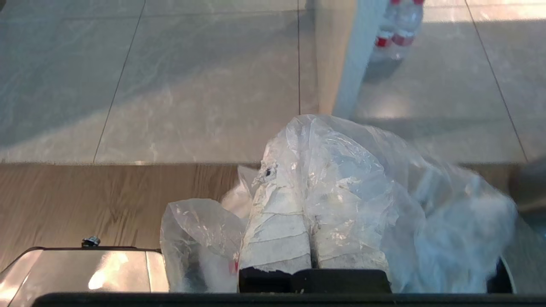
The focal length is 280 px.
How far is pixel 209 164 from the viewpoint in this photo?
2.582 ft

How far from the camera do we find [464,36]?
93.2 cm

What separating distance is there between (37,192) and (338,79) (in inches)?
34.61

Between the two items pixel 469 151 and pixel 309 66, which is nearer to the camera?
pixel 469 151

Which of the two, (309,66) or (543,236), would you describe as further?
(309,66)

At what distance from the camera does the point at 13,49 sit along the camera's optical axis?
1.022 meters

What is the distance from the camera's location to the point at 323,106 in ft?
2.386

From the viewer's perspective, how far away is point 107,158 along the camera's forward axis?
812 millimetres

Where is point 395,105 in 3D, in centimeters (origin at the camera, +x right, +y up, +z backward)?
(37.3, 15.0, -83.4)

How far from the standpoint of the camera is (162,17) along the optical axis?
1052 millimetres

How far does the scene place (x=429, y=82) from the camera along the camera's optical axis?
861mm

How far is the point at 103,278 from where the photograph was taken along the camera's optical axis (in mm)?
404

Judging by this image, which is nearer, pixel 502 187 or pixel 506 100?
pixel 502 187

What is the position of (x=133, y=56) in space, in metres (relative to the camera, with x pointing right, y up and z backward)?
(-0.501, 0.355, -0.976)

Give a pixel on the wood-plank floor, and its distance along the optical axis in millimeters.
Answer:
[85,201], 763 millimeters

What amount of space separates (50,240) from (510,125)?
4.343ft

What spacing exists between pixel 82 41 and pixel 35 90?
9.70 inches

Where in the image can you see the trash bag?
(362, 201)

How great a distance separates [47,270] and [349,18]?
22.75 inches
